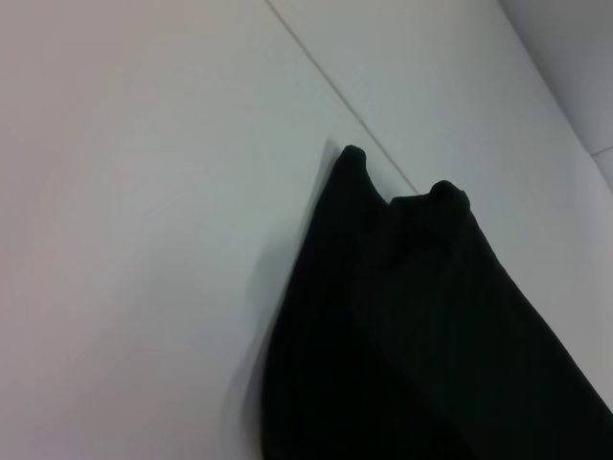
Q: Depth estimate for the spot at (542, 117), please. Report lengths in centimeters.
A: approximately 75.7 cm
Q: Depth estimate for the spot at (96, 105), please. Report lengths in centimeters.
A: approximately 18.6 cm
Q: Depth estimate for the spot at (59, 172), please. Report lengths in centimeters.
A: approximately 16.6 cm
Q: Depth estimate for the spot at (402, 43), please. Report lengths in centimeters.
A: approximately 43.4 cm
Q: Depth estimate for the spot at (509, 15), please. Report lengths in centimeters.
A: approximately 83.0 cm
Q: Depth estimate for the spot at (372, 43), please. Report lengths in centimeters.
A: approximately 38.7 cm
